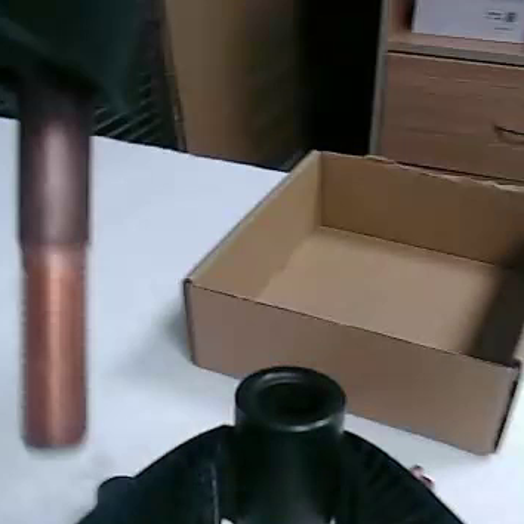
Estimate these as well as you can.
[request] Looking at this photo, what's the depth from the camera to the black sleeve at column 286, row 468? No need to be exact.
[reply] 12 cm
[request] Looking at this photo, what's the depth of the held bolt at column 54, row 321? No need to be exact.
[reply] 10 cm
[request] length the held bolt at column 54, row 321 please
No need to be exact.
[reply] 5 cm
